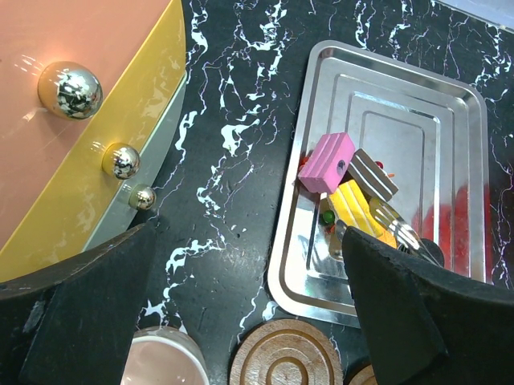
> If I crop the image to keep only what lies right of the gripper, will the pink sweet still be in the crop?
yes
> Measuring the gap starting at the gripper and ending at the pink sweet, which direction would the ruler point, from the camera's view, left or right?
right
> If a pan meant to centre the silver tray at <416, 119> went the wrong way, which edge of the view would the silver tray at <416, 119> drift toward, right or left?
right
